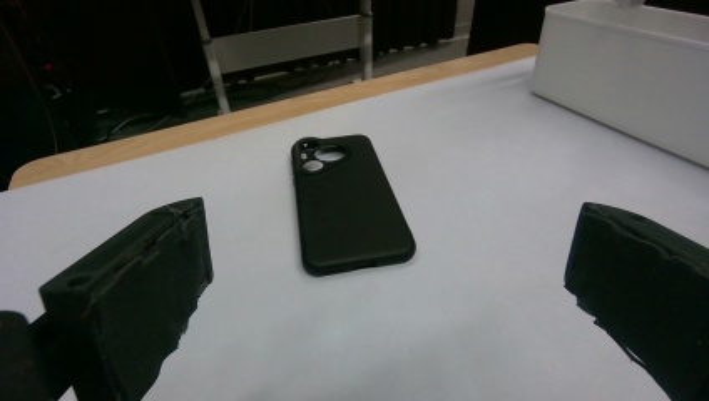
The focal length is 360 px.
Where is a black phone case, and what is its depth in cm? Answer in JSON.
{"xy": [355, 233], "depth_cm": 25.4}
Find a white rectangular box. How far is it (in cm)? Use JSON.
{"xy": [621, 69], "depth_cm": 34.4}
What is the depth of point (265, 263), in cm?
24.8
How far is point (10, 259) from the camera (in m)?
0.255
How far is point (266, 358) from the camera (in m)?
0.195
